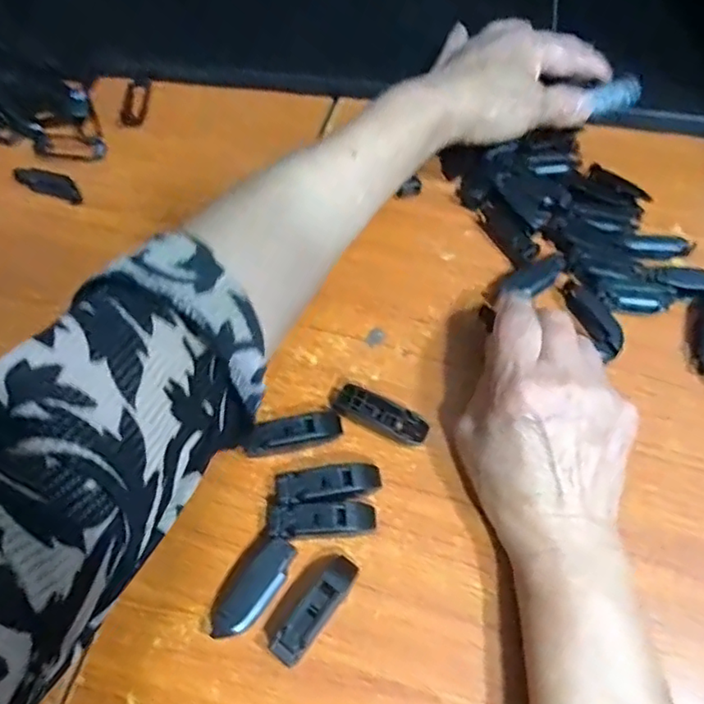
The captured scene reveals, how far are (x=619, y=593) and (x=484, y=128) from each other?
0.271m

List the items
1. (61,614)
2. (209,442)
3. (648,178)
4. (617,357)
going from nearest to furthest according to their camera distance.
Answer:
(61,614) < (209,442) < (617,357) < (648,178)

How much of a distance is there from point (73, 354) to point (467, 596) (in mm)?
222

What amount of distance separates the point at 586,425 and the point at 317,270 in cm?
15.2

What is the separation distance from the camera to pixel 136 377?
0.217 meters

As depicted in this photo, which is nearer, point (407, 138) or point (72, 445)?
point (72, 445)

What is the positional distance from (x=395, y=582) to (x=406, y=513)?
0.037 meters

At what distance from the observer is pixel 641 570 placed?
315 mm

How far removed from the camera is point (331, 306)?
0.386 m

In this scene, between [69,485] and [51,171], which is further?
[51,171]

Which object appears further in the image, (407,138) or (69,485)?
(407,138)

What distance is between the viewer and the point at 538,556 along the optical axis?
28.1 centimetres

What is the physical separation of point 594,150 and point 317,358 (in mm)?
252

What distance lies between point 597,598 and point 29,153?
1.586 feet

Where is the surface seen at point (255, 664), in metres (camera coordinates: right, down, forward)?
(-0.047, 0.154, 0.294)

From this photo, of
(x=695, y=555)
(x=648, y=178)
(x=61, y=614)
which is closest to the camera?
(x=61, y=614)

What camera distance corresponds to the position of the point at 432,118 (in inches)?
13.86

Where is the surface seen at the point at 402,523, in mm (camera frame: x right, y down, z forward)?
(27, 93, 325)

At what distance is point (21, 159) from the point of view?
45.6 centimetres

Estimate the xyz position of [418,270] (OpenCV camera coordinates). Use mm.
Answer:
(45, -54, 398)

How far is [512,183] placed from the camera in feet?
1.339

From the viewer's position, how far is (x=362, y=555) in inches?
12.45

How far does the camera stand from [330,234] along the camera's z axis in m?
0.303
